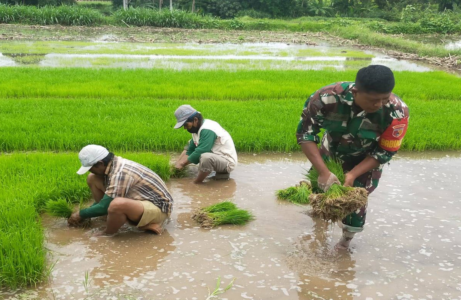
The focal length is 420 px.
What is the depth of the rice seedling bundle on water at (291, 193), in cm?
413.3
